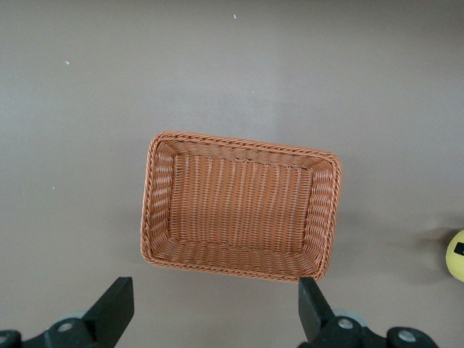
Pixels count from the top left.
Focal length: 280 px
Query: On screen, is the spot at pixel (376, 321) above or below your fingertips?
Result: below
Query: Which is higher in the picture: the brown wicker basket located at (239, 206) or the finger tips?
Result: the brown wicker basket located at (239, 206)
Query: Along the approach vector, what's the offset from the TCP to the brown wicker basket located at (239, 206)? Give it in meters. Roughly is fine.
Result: 0.39 meters
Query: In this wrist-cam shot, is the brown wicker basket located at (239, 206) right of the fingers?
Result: yes
